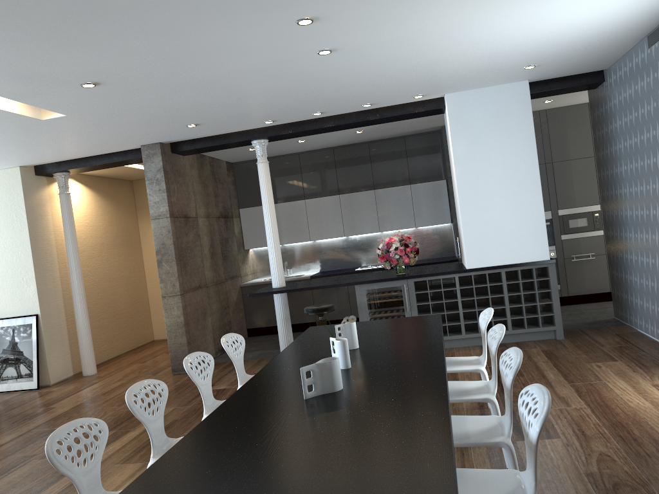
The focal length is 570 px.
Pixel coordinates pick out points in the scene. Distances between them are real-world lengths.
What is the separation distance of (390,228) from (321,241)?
4.35 feet

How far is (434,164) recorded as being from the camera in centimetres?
933

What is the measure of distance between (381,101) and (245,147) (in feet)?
8.86

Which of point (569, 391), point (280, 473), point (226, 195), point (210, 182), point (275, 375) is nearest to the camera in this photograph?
point (280, 473)

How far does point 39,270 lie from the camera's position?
307 inches

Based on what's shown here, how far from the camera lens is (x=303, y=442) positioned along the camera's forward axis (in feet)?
7.63

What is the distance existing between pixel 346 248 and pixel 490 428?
7084mm

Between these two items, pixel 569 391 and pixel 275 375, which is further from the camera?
pixel 569 391

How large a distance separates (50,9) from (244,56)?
1517mm

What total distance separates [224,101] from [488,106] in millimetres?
3011

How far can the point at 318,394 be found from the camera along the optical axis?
298 cm

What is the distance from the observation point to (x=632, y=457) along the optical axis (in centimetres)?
341

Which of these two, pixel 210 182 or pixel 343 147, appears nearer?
pixel 210 182

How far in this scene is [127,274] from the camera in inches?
394

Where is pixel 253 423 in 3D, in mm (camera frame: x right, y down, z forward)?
(-351, 821, 2651)

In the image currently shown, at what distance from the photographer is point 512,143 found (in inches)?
258

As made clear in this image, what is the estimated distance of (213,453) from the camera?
234 cm

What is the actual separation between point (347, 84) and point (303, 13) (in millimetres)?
1978

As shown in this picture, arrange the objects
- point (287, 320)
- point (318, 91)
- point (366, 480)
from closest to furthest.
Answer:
point (366, 480) < point (318, 91) < point (287, 320)

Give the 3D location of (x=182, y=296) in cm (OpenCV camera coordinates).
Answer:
(-190, 64, 738)

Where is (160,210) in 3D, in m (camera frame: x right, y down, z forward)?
(-2.17, -0.47, 7.34)

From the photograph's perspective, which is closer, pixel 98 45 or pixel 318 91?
pixel 98 45

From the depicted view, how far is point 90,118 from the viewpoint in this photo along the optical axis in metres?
5.66
